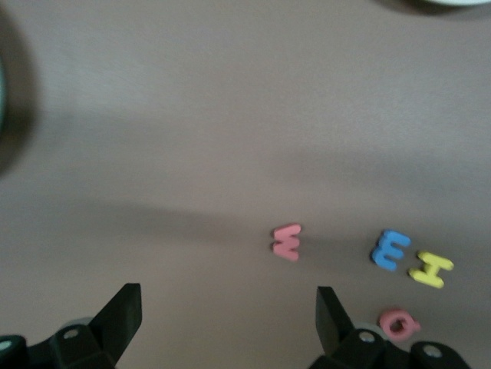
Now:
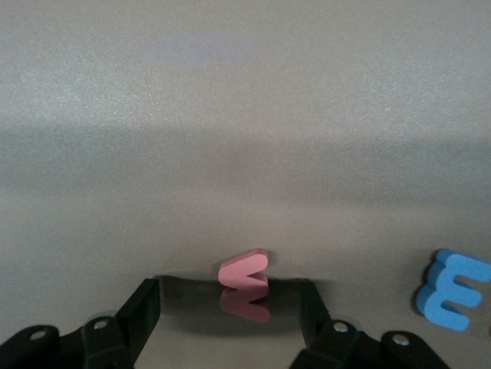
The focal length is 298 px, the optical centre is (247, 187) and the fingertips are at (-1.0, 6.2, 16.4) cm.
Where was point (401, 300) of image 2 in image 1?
[364, 254]
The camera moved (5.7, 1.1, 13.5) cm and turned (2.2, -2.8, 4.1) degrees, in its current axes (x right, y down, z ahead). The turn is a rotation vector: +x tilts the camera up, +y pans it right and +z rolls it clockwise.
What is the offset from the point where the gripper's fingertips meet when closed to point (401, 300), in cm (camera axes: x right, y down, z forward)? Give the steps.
In image 1: (364, 254)
Lens distortion: small
Without the rotation = (364, 254) rotated by (-2.2, 2.8, -4.1) degrees = (387, 258)
Disparity in y = 258 - 300 = -42 px
Pixels from centre = 258 - 187 = 71 px
Depth = (focal length * move down - pixels from centre * move ahead) / disparity = (298 * 1.1 - 71 * 13.5) / (-42) = (327.8 - 958.5) / (-42) = -630.7 / (-42) = 15.0 cm
Right of the camera = (x - centre x) * depth / focal length = (401 - 247) * 15.0 / 298 = 7.8 cm
Down from the camera = (y - centre y) * depth / focal length = (300 - 187) * 15.0 / 298 = 5.7 cm
Offset = (right, down, depth) - fingertips = (7.8, 5.7, 15.0) - (-1.0, 6.2, 16.4) = (8.8, -0.5, -1.4) cm
Between the fingers? no
